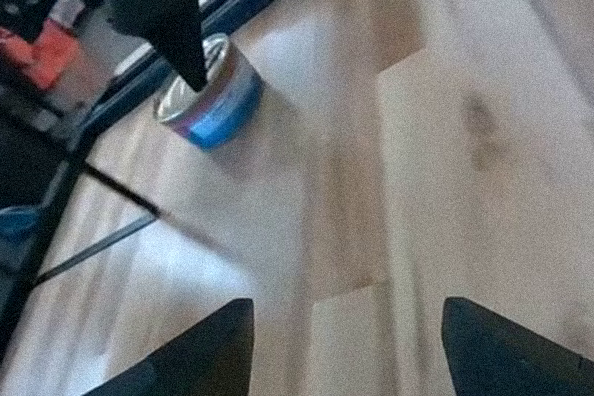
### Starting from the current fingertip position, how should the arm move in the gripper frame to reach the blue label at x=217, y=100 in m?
left by 0.081 metres / up by 0.032 metres / forward by 0.271 metres

